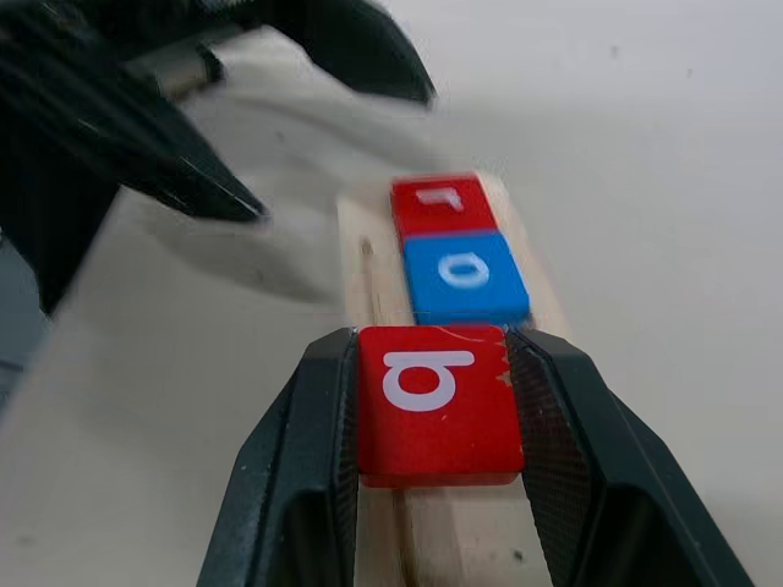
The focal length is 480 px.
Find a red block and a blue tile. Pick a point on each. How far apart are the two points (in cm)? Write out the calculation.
Red block: pixel (438, 421), depth ≈ 8.8 cm
Blue tile: pixel (463, 278), depth ≈ 13.5 cm
Gap in the image plane ≈ 3.0 cm
Depth gap = 13.5 - 8.8 = 4.7 cm
Total distance = sqrt(gap in the image plane^2 + depth gap^2) = sqrt(3.0^2 + 4.7^2) = 5.6 cm
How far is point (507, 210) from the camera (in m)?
0.166
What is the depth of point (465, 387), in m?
0.092
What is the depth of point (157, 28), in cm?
14.4
